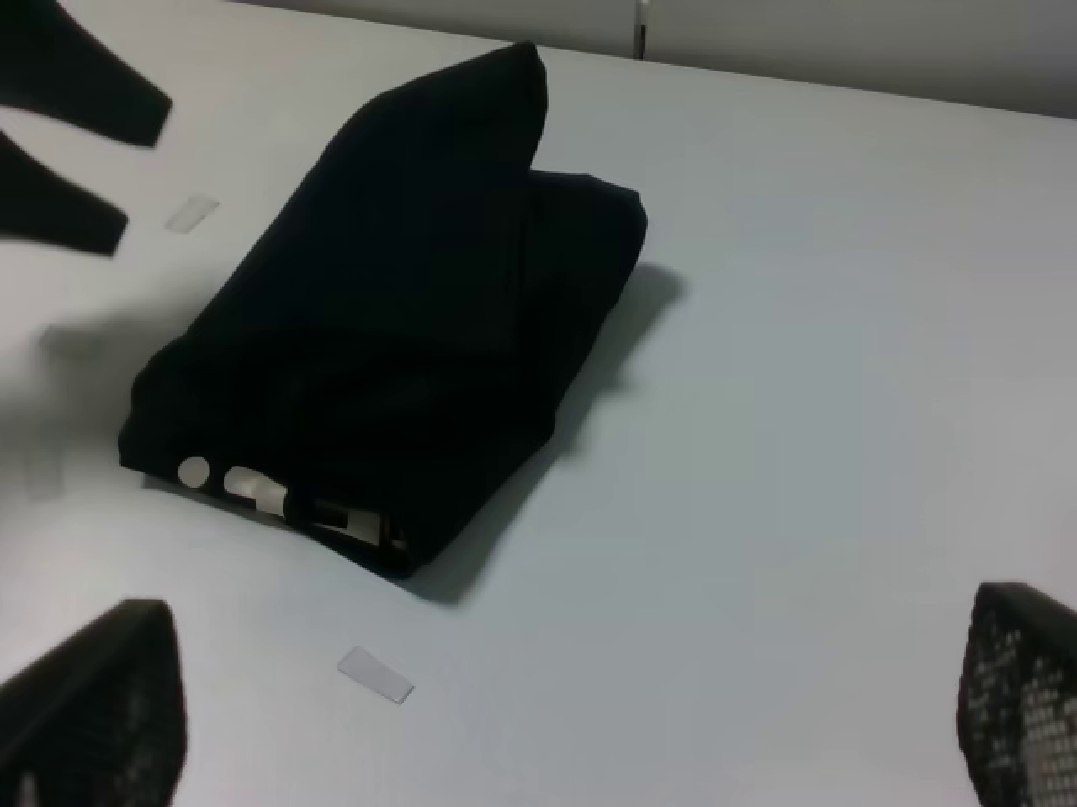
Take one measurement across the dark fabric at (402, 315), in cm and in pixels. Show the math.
Physical span ≈ 16.7 cm
Opposite edges: (279, 215), (549, 436)
Apparent span = √((549 - 279)² + (436 - 215)²) = 349 px
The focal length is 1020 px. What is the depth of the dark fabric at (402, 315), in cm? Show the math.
Distance from the camera = focal length × physical span / apparent span = 1020 × 16.7 / 349 = 48.8 cm
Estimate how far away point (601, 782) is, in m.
0.375
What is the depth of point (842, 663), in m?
0.407
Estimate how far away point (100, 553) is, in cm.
43.3
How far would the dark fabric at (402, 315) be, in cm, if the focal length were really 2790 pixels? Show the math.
Distance from the camera = focal length × physical span / apparent span = 2790 × 16.7 / 349 = 133.5 cm
